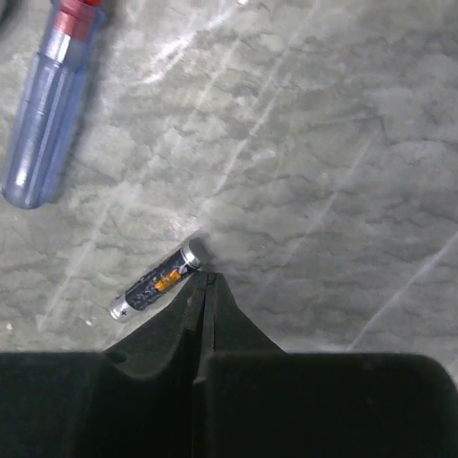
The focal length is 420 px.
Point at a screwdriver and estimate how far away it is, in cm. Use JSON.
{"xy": [51, 104], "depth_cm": 12.9}
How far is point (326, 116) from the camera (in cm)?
12.9
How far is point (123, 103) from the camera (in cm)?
13.7
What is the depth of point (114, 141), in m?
0.14
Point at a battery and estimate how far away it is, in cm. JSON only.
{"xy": [183, 262], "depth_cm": 14.5}
